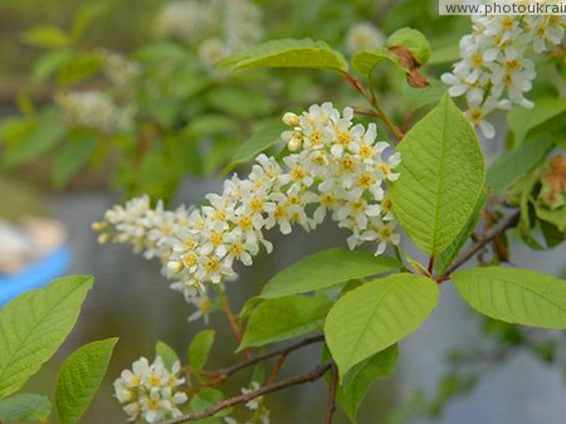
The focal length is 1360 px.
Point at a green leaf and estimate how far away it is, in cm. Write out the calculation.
Pixel: (438, 178)
Endpoints: (427, 252), (447, 93)
Size in pixels = √((447 − 427)² + (252 − 93)²) = 160 px
Real size ≈ 5.7 cm
Distance = focal length × real size / size in pixels = 1360 × 5.7 / 160 = 48.5 cm
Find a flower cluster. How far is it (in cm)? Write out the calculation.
Pixel: (268, 204)
Endpoints: (102, 239), (399, 156)
Size in pixels = √((399 − 102)² + (239 − 156)²) = 308 px
Real size ≈ 11.4 cm
Distance = focal length × real size / size in pixels = 1360 × 11.4 / 308 = 50.3 cm
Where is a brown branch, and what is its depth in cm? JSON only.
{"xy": [219, 405], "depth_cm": 52.2}
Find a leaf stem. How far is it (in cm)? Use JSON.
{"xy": [330, 412], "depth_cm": 52.9}
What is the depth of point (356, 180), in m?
0.50
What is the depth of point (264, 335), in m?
0.54
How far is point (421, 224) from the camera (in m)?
0.49
